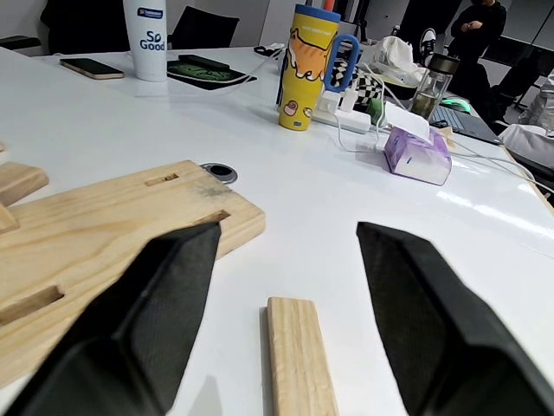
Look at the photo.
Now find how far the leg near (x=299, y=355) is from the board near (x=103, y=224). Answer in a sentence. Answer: The leg near (x=299, y=355) lies at a distance from the board near (x=103, y=224) of about 18.7 centimeters.
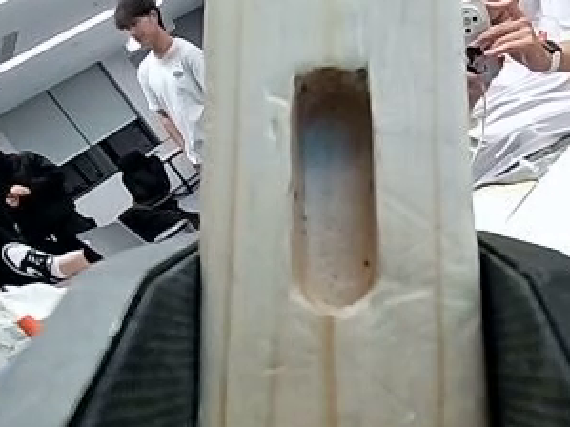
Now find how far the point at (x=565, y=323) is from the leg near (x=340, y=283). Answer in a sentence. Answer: The point at (x=565, y=323) lies at a distance from the leg near (x=340, y=283) of about 3.0 centimeters.
